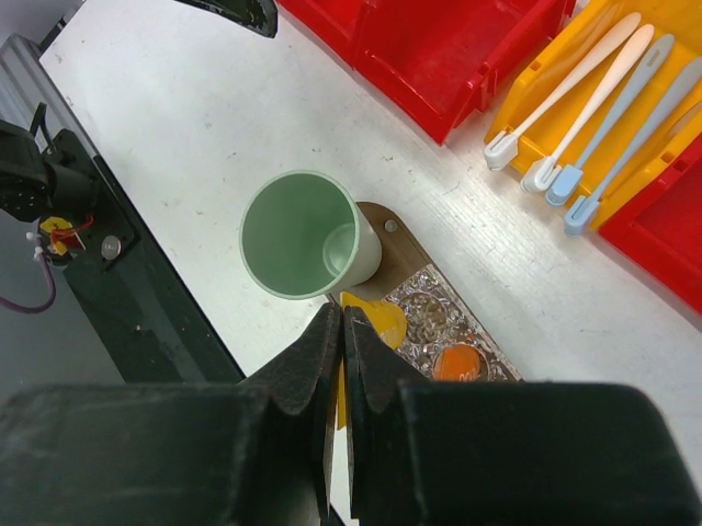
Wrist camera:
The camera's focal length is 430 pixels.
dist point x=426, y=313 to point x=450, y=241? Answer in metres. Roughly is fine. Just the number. 0.12
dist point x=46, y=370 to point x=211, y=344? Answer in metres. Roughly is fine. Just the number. 0.26
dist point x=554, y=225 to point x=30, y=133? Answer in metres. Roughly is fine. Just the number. 0.54
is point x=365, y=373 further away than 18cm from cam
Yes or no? no
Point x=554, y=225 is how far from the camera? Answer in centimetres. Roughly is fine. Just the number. 38
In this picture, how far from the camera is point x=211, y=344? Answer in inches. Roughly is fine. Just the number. 19
